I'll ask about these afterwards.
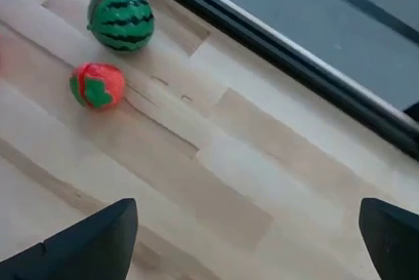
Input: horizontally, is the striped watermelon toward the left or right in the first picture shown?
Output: left
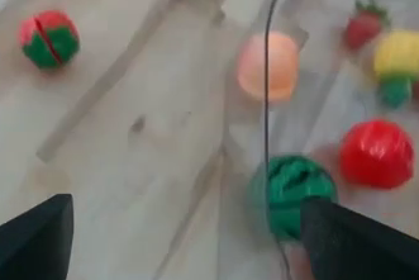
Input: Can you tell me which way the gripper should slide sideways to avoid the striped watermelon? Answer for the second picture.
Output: right
